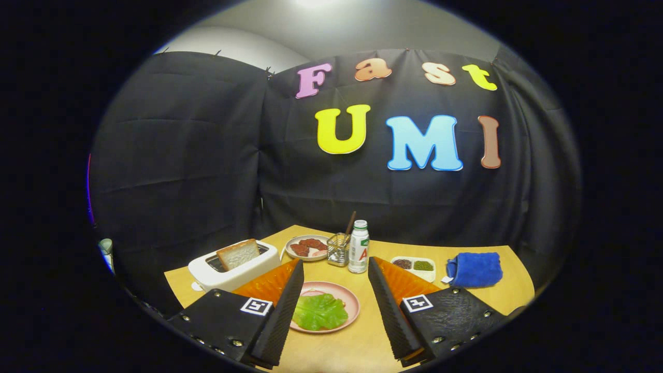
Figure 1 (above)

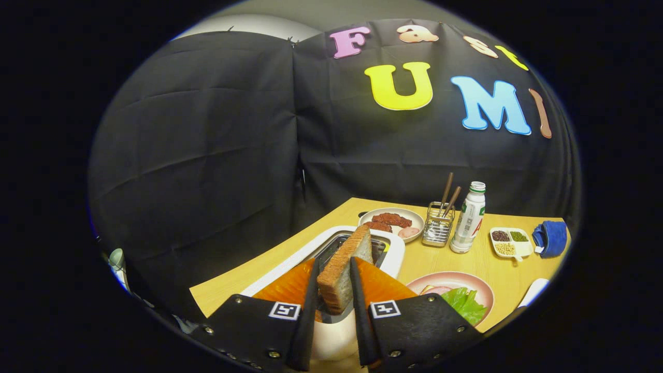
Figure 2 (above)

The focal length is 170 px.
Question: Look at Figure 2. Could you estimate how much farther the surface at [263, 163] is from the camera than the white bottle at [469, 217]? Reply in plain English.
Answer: The depth offset of the surface at [263, 163] relative to the white bottle at [469, 217] is 55.7 centimetres.

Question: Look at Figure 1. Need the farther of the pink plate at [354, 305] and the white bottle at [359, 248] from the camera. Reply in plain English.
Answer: Comparing the white bottle at [359, 248] and the pink plate at [354, 305], the more distant object is the white bottle.

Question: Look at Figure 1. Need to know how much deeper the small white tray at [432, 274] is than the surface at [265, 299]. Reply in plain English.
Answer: The difference in camera distance, the small white tray at [432, 274] minus the surface at [265, 299], is 32.3 centimetres.

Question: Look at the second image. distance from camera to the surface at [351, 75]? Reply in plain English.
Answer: The surface at [351, 75] sits 69.8 centimetres from the camera.

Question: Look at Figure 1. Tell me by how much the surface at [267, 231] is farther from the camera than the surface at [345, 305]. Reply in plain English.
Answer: The depth of the surface at [267, 231] exceeds that of the surface at [345, 305] by 85.2 centimetres.

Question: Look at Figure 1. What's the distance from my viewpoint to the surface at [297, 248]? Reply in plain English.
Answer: The distance between the camera and the surface at [297, 248] comes out to 64.0 centimetres.

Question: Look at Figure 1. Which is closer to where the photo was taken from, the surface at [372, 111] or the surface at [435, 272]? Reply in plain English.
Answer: When the surface at [372, 111] and the surface at [435, 272] are compared by distance to the camera, the closer is the surface at [435, 272].

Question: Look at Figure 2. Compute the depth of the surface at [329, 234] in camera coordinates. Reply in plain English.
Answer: Relative to the camera, the surface at [329, 234] sits at a depth of 22.7 centimetres.

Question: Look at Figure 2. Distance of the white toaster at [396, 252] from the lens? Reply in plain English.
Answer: The camera sees the white toaster at [396, 252] at a depth of 17.4 centimetres.

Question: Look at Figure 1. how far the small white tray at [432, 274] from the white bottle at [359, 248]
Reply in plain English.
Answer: A straight line from the small white tray at [432, 274] to the white bottle at [359, 248] would be 25.2 centimetres long.

